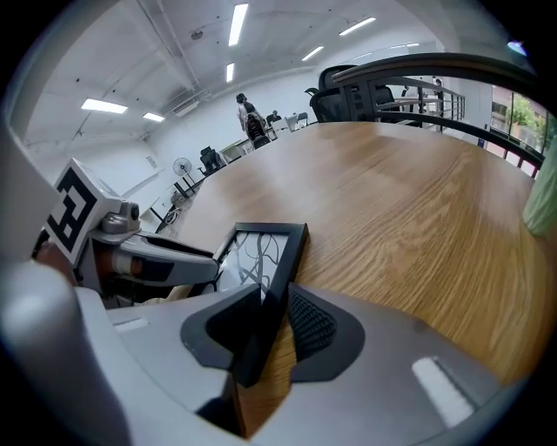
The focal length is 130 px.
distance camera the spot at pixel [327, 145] approx. 13.6 inches
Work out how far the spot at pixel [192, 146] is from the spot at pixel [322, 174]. approx. 235.4 inches
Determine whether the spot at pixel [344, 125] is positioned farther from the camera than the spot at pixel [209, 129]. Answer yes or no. no
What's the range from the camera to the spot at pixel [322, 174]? approx. 9.2 inches
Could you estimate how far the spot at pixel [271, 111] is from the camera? approx. 176.0 inches
